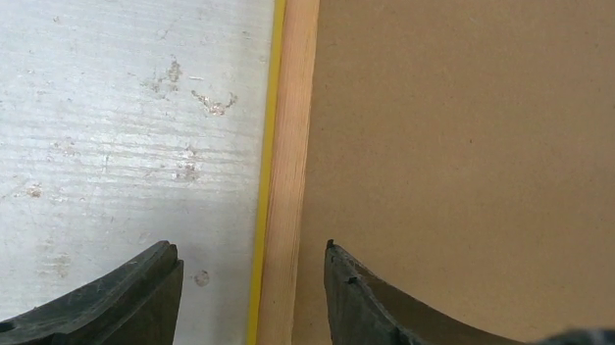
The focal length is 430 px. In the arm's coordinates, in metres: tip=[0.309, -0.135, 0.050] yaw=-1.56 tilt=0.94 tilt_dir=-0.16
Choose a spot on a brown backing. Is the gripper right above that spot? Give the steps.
Brown backing: at (496, 146)
Spot straight below the gripper: (233, 244)
Offset right in the image: about 0.127 m
Offset up in the image: about 0.047 m
Image right, in the arm's axes = (cos(yaw), sin(yaw)) = (cos(-1.56), sin(-1.56)) = (0.011, -1.000)
Image up, in the arm's axes = (-sin(yaw), cos(yaw)) = (1.000, 0.011)
Move = offset right * image right + offset up * image up = 0.127 * (0.011, -1.000) + 0.047 * (1.000, 0.011) = (0.048, -0.126) m
Goal = tip + move = (0.309, -0.135) + (0.048, -0.126) = (0.357, -0.261) m
Length of the move = sqrt(0.048^2 + (-0.126)^2) = 0.135 m
Lined up (within 0.02 m)? 0.135 >= 0.02, so no
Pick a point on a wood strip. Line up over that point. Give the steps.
Wood strip: at (280, 208)
Spot straight below the gripper: (233, 244)
Offset right in the image: about 0.016 m
Offset up in the image: about 0.016 m
Image right, in the arm's axes = (cos(yaw), sin(yaw)) = (cos(-1.56), sin(-1.56)) = (0.011, -1.000)
Image up, in the arm's axes = (-sin(yaw), cos(yaw)) = (1.000, 0.011)
Move = offset right * image right + offset up * image up = 0.016 * (0.011, -1.000) + 0.016 * (1.000, 0.011) = (0.016, -0.016) m
Goal = tip + move = (0.309, -0.135) + (0.016, -0.016) = (0.325, -0.151) m
Length of the move = sqrt(0.016^2 + (-0.016)^2) = 0.023 m
Lined up before the move (within 0.02 m)? 0.023 >= 0.02, so no
